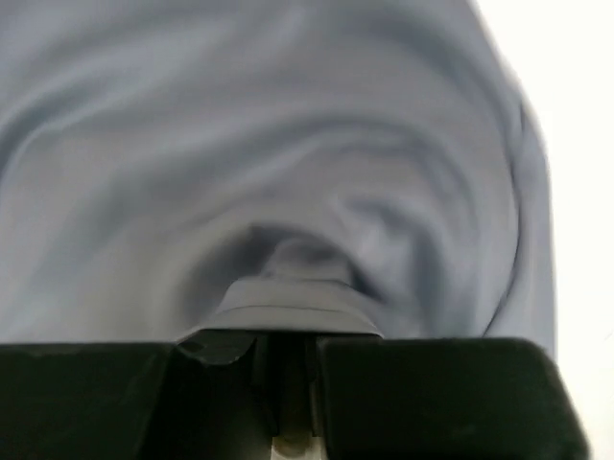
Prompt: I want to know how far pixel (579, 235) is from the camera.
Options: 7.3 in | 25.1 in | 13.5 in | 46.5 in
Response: 13.5 in

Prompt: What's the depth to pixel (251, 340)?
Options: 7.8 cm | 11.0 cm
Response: 7.8 cm

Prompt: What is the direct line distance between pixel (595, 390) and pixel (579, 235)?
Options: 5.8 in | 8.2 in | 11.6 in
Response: 5.8 in

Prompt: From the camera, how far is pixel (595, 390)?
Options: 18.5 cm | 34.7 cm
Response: 34.7 cm

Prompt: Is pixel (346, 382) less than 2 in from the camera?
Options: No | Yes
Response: Yes

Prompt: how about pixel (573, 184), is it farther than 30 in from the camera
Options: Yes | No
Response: No

